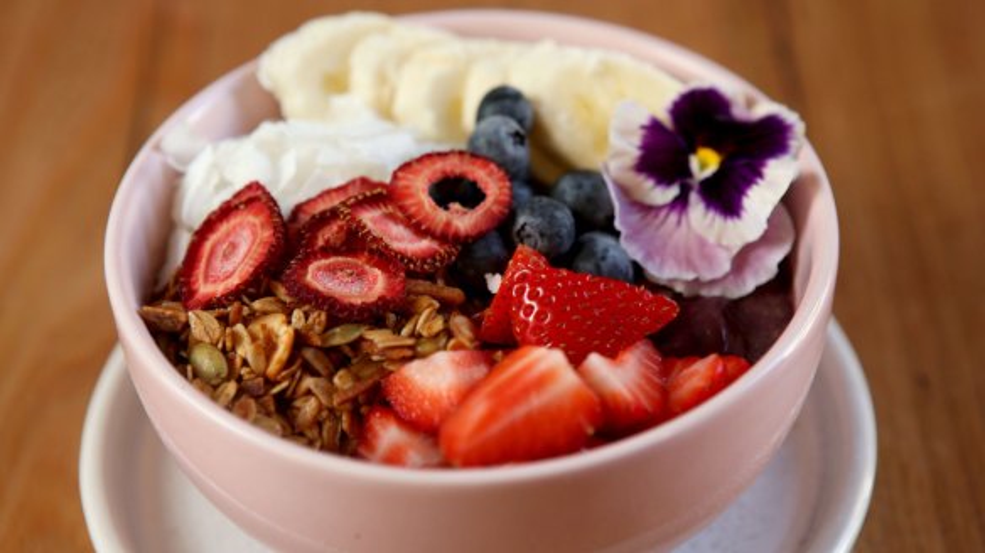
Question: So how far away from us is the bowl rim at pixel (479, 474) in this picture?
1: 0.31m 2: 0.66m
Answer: 1: 0.31m

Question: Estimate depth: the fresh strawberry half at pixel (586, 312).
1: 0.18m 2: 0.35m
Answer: 2: 0.35m

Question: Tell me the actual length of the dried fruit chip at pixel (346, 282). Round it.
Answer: 0.02m

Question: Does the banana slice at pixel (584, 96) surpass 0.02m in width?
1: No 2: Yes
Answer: 2: Yes

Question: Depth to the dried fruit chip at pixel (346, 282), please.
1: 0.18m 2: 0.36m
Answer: 2: 0.36m

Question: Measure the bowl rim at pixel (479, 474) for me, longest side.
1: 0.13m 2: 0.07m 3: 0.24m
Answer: 1: 0.13m

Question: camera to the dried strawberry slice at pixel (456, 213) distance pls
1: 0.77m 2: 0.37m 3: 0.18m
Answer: 2: 0.37m

